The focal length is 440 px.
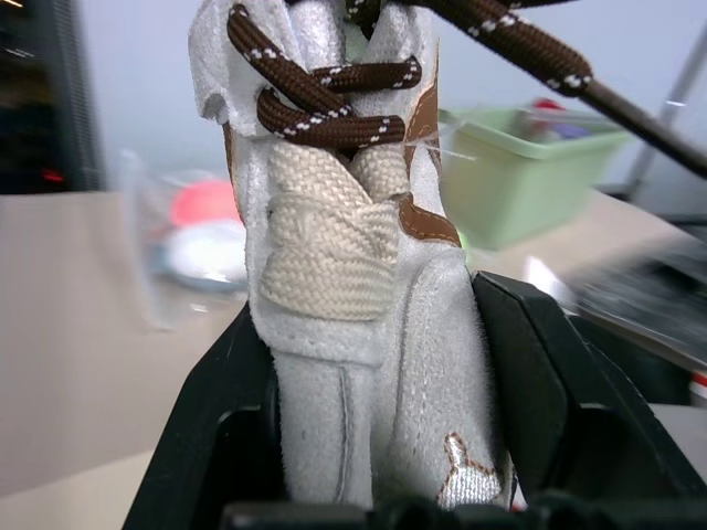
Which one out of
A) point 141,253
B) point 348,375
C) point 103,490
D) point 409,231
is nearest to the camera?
point 348,375

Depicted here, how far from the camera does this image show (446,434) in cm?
6.9

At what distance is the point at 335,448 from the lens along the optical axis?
2.39 inches

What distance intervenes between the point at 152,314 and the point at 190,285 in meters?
0.037

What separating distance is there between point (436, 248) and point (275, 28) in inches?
2.00

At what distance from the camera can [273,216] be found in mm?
65

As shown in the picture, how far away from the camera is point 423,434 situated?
0.067 metres

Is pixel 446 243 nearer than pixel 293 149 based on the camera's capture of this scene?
No

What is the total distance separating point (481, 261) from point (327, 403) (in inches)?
18.51

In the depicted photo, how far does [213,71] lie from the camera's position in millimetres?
72

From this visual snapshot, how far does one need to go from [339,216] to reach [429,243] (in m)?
0.032

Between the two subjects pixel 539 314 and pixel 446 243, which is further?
pixel 446 243

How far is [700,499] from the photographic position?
5.4cm

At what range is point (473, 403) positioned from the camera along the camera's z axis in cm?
7.4

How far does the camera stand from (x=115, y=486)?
0.782 ft

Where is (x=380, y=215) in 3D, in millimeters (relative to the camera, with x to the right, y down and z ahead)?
(4, -7, 67)

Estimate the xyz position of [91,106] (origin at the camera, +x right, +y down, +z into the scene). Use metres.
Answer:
(-0.375, -0.227, 0.619)

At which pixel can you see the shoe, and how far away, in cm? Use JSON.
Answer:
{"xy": [354, 275], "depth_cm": 6.3}
